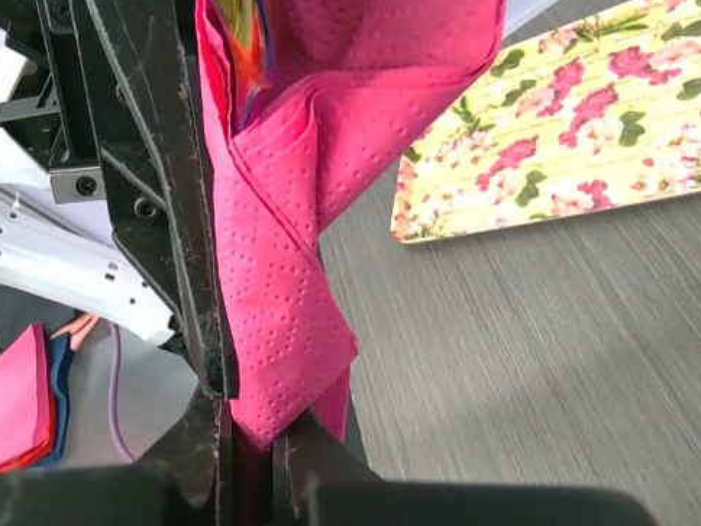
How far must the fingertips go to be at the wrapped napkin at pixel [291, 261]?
Estimated at 67 millimeters.
